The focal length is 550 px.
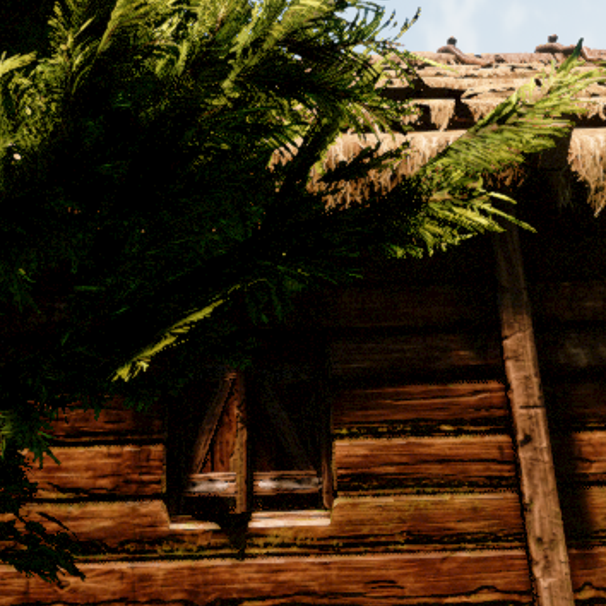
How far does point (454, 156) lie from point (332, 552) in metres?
2.87

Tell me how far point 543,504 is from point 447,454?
660mm

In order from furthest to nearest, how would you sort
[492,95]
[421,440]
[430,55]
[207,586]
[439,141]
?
1. [430,55]
2. [492,95]
3. [439,141]
4. [421,440]
5. [207,586]

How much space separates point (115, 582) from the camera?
11.1 feet

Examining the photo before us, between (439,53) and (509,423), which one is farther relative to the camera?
(439,53)

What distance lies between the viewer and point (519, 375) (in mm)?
3767

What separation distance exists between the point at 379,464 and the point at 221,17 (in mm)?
3073

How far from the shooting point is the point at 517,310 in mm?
3913

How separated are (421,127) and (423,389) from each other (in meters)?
2.24

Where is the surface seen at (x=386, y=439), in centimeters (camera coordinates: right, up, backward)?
(57, -94, -372)

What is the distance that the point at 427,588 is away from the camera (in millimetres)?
3414

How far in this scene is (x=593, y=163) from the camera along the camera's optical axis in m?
3.92

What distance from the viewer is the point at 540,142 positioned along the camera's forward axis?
134cm

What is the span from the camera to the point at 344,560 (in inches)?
136

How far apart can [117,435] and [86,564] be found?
83 centimetres

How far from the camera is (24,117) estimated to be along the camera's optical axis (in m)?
1.17

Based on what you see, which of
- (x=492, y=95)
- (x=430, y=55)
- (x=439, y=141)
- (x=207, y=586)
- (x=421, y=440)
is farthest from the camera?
(x=430, y=55)

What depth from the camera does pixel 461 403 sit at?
3791 millimetres

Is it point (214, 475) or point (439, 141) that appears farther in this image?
point (439, 141)

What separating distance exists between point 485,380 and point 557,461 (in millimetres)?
700

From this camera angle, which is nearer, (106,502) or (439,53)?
(106,502)

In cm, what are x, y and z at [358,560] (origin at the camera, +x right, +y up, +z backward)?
(36, -167, -345)

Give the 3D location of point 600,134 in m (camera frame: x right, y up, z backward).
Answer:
(2.16, 1.21, -4.12)
